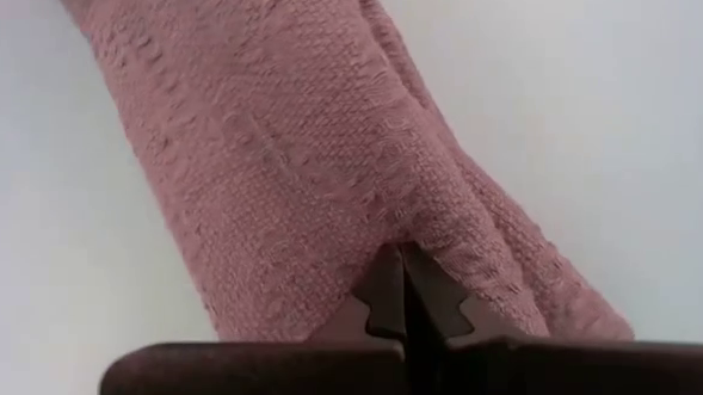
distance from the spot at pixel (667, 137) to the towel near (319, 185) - 4.0in
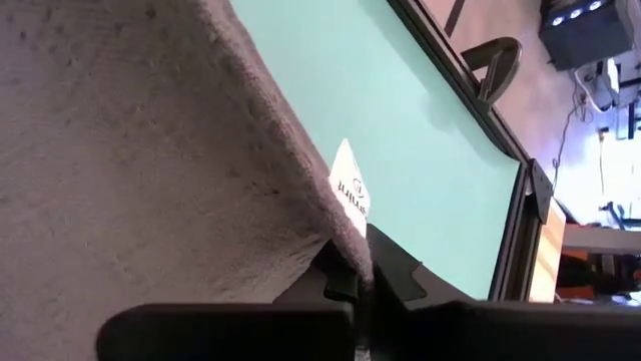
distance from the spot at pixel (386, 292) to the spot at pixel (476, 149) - 14.7in
